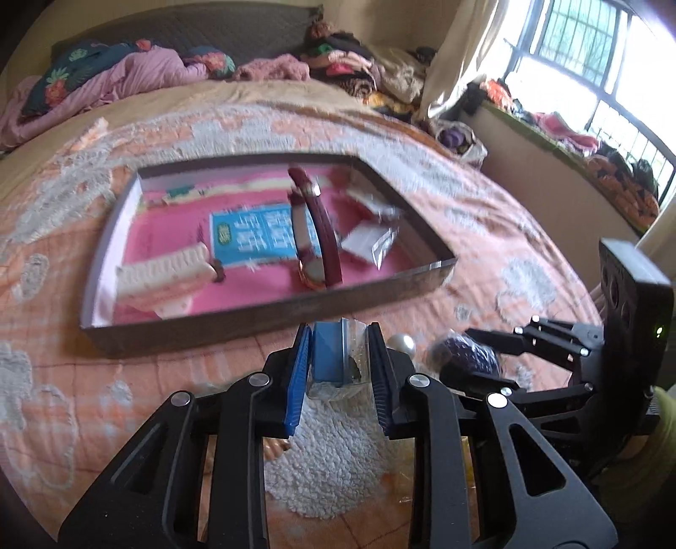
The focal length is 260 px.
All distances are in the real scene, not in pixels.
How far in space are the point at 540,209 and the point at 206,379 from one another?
5.795ft

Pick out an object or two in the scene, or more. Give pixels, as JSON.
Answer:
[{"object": "barred window", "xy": [592, 46]}, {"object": "orange quilt", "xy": [63, 380]}, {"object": "pale curtain", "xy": [464, 55]}]

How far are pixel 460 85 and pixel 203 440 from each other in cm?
197.8

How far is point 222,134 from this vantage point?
42.0 centimetres

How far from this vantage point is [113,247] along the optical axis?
0.547 ft

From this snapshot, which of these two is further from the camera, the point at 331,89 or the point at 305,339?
the point at 331,89

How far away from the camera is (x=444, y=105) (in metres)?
1.374

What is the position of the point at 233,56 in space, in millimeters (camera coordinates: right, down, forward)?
(-715, -1466, 1234)

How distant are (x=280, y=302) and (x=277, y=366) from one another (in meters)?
0.066

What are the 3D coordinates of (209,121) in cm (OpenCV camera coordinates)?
(-28.6, -33.0, 46.2)

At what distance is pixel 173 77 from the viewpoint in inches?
32.26

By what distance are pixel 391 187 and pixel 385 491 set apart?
11.84 inches

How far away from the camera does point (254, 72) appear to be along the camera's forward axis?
38.50 inches

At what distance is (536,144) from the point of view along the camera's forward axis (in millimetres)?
1138

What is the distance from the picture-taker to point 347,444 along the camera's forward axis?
138mm

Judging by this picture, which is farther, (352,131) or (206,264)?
(352,131)

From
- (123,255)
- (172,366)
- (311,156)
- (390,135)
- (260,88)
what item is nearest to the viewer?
(172,366)

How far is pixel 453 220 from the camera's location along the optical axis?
345 millimetres
